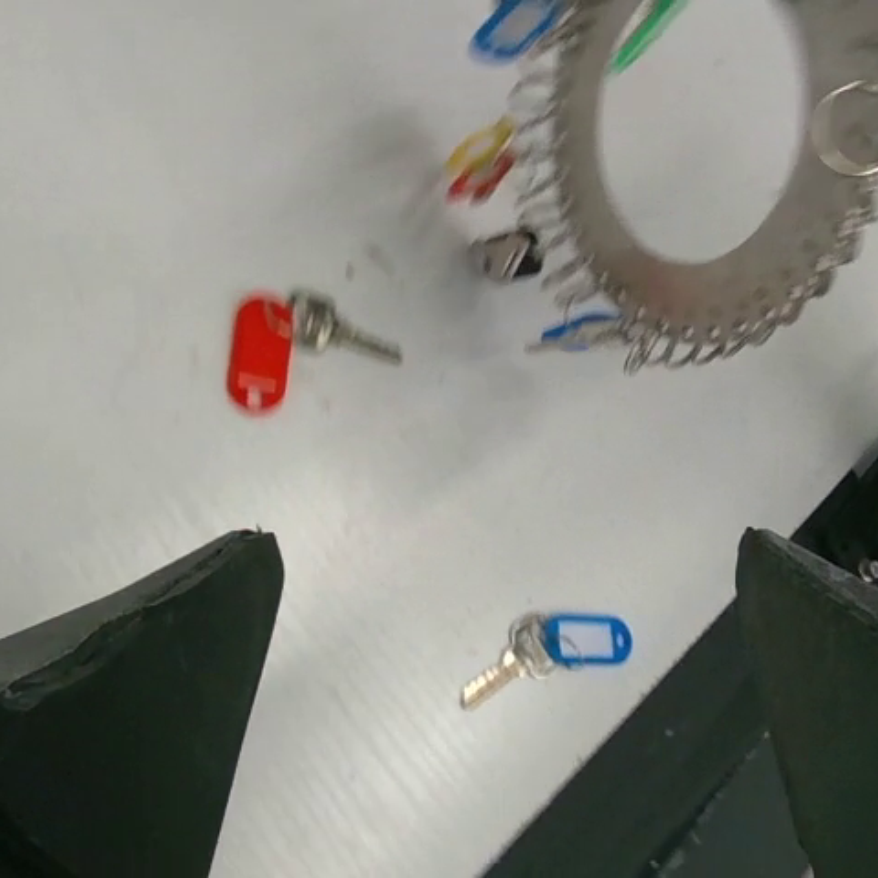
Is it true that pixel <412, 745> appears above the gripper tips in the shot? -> No.
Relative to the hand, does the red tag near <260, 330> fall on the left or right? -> Left.
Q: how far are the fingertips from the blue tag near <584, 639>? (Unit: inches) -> About 8.4 inches.
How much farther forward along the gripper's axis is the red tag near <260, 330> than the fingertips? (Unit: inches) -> About 6.0 inches.
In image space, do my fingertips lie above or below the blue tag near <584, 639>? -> Above.
